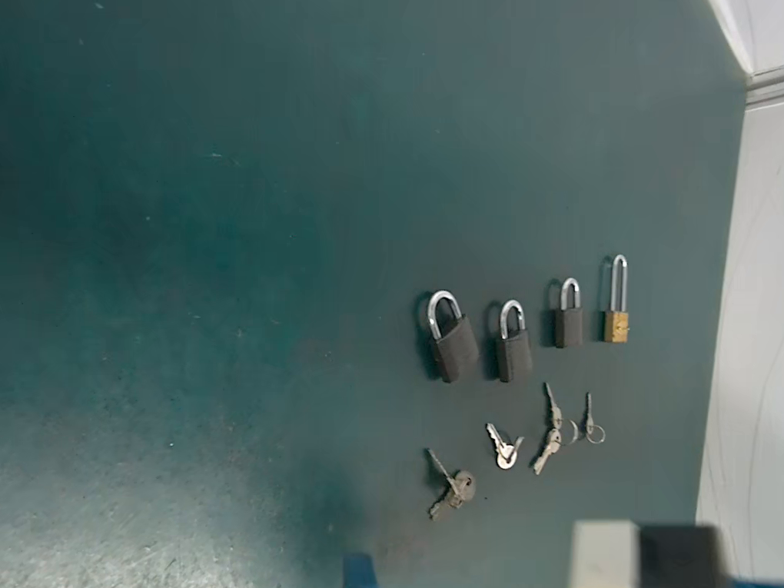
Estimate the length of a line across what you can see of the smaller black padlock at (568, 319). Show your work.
Physical size ≈ 5.2 cm
Opposite edges: (568, 278), (568, 346)
Size in pixels = 346 - 278 = 68 px
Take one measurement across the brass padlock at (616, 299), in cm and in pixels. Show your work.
Physical size ≈ 7.2 cm
Opposite edges: (616, 256), (616, 342)
Size in pixels = 342 - 256 = 86 px
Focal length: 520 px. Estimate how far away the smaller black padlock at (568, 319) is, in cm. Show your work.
Depth = focal length · physical size / size in pixels = 520 · 5.2 / 68 = 39.8 cm
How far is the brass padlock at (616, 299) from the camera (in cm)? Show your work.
Depth = focal length · physical size / size in pixels = 520 · 7.2 / 86 = 43.5 cm
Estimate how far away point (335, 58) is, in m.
0.259
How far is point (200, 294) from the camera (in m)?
0.222
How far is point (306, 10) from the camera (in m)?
0.246
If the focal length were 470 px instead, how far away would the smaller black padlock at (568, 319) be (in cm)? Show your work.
Depth = focal length · physical size / size in pixels = 470 · 5.2 / 68 = 35.9 cm
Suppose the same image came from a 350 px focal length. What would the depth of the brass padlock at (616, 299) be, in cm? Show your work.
Depth = focal length · physical size / size in pixels = 350 · 7.2 / 86 = 29.3 cm
